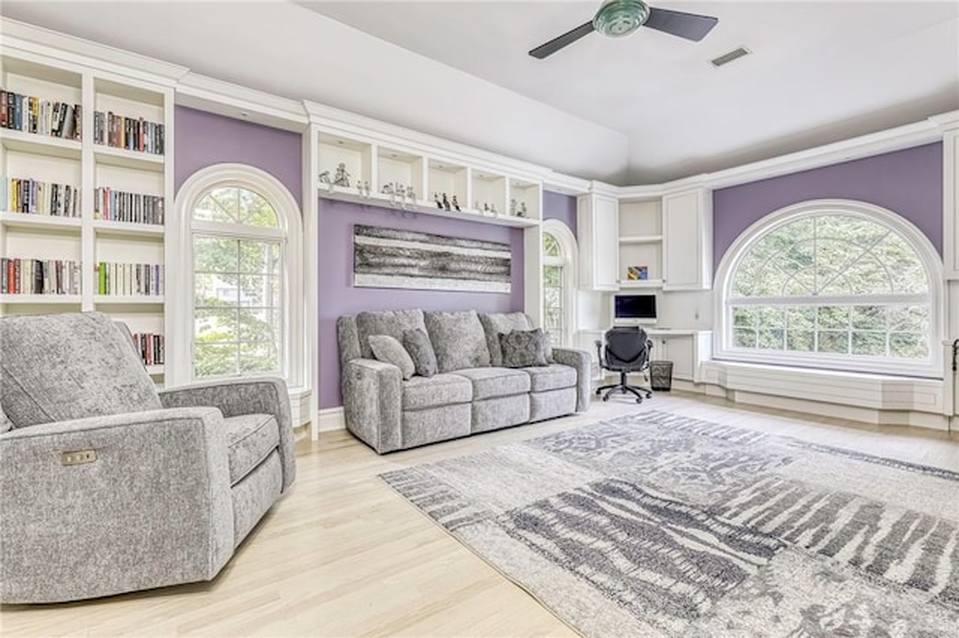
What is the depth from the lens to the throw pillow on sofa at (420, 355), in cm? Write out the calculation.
Edge pixels: (410, 329), (431, 376)
Physical size parallel to the image plane ≈ 42.3 cm
Apparent size = √((431 - 410)² + (376 - 329)²) = 51 px
Focal length ≈ 450 px
Depth = focal length · physical size / apparent size = 450 · 42.3 / 51 = 373.2 cm
